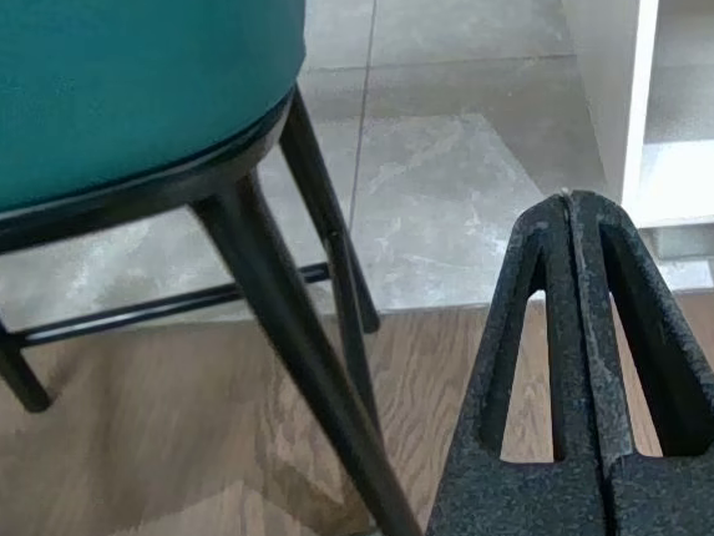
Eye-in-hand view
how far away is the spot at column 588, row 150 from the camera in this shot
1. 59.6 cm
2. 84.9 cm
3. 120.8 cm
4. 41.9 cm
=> 3. 120.8 cm
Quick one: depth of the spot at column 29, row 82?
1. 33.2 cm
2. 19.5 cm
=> 1. 33.2 cm
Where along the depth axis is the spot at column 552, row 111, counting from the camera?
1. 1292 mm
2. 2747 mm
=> 1. 1292 mm
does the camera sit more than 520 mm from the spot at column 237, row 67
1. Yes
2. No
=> 2. No
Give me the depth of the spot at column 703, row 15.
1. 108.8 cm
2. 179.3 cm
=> 1. 108.8 cm
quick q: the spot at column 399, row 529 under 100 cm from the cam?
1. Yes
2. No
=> 1. Yes
